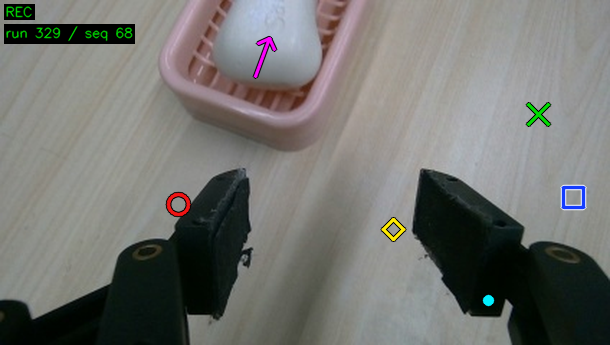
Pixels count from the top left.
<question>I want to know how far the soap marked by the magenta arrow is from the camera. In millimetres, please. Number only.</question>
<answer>135</answer>
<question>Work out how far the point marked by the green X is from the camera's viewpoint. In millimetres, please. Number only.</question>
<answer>174</answer>
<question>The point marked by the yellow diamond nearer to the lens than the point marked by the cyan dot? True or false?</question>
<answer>False.</answer>
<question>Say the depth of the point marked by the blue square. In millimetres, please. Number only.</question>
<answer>163</answer>
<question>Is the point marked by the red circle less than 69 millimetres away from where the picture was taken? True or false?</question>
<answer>False.</answer>
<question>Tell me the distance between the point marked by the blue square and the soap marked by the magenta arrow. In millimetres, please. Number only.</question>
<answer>175</answer>
